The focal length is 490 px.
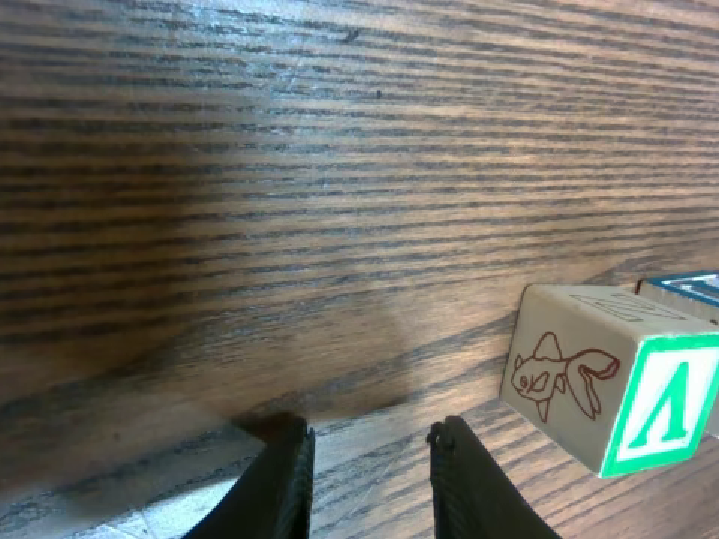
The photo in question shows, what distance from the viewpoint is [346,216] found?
3.49 inches

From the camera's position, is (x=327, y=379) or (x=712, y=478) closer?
(x=327, y=379)

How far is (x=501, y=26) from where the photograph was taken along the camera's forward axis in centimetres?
9.0

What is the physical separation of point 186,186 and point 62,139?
0.69 inches

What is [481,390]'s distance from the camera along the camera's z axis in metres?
0.115

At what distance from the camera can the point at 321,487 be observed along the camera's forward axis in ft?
0.342

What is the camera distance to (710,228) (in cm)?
13.2

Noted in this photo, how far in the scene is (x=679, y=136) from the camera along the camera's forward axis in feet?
0.385

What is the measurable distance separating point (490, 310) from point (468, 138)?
1.52 inches

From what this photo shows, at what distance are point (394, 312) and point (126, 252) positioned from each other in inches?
1.98

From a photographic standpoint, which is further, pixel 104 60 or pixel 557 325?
pixel 557 325

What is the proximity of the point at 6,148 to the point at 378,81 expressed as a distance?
0.186 feet

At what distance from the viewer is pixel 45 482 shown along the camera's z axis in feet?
0.267

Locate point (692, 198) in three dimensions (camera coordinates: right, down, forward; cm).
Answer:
(8.8, -1.9, 12.5)

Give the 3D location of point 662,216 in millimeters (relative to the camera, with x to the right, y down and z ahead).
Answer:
(78, -14, 123)

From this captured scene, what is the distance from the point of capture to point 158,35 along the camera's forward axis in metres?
0.070

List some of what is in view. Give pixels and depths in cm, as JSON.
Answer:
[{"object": "block", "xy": [620, 396], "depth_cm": 8.8}]

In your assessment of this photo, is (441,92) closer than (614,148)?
Yes
